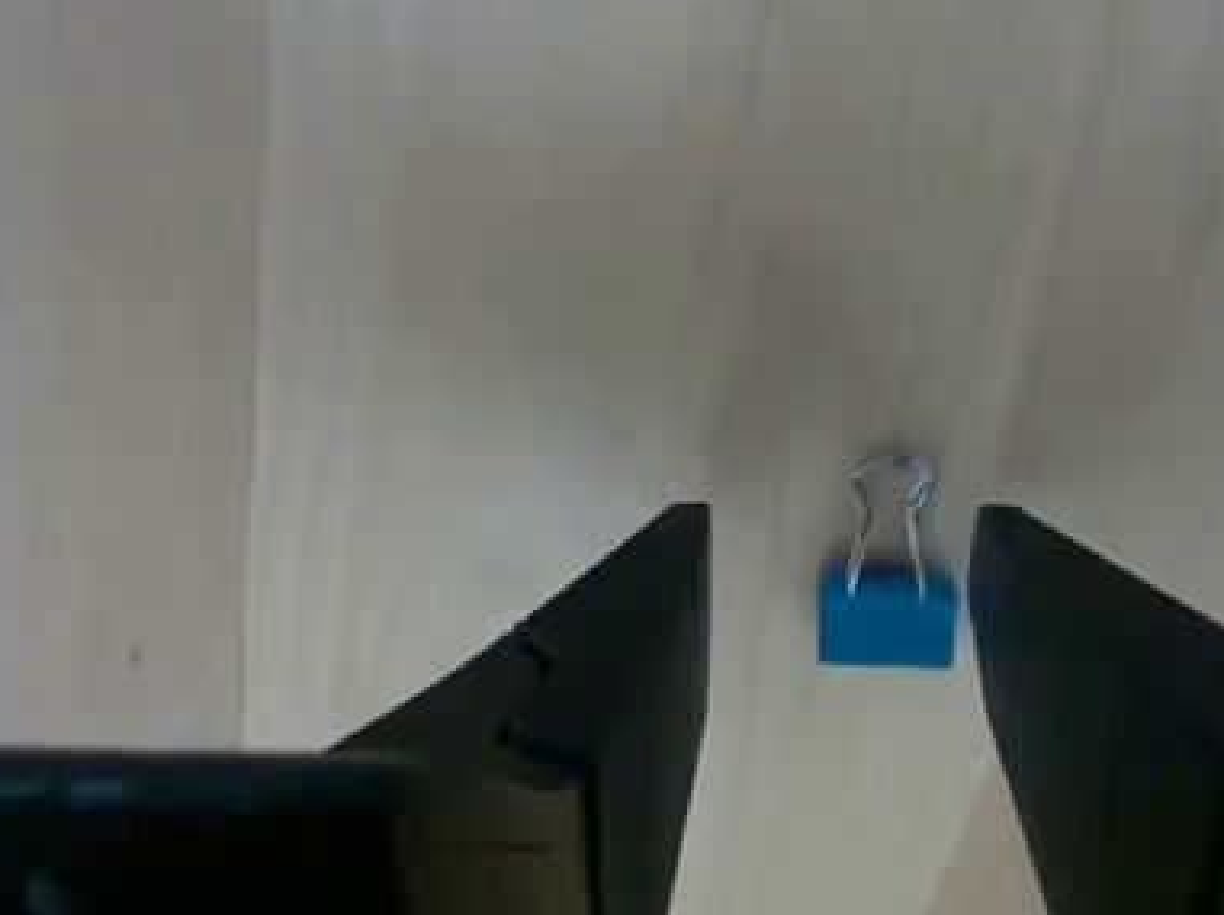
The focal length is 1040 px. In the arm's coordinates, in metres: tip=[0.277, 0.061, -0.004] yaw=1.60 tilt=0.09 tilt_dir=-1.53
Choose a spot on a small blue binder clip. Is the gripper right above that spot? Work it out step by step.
Small blue binder clip: at (891, 601)
Where the gripper would land: (845, 497)
Gap right in the picture: about 0.006 m
Gap up in the picture: about -0.012 m
Picture right, in the arm's axes = (cos(yaw), sin(yaw)) = (cos(1.60), sin(1.60)) = (-0.029, 1.000)
Picture up, in the arm's axes = (-sin(yaw), cos(yaw)) = (-1.000, -0.029)
Move = gap right * picture right + gap up * picture up = 0.006 * (-0.029, 1.000) + (-0.012) * (-1.000, -0.029) = (0.012, 0.006) m
Goal = tip + move = (0.277, 0.061) + (0.012, 0.006) = (0.289, 0.067) m
Length of the move = sqrt(0.012^2 + 0.006^2) = 0.013 m
Lined up (within 0.02 m)? 0.013 < 0.02, so yes
